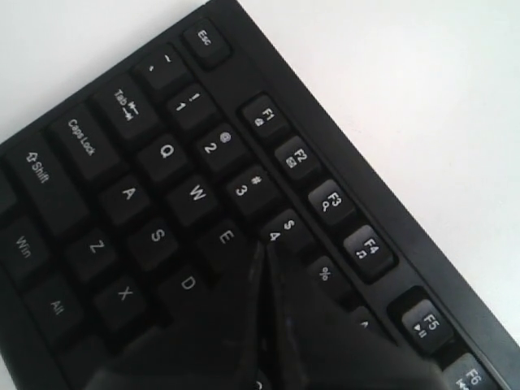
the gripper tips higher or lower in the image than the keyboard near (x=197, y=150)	lower
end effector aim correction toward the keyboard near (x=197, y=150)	0.9 inches to the left and 1.3 inches up
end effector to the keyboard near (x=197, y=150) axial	1.4 inches
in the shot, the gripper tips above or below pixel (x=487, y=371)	above
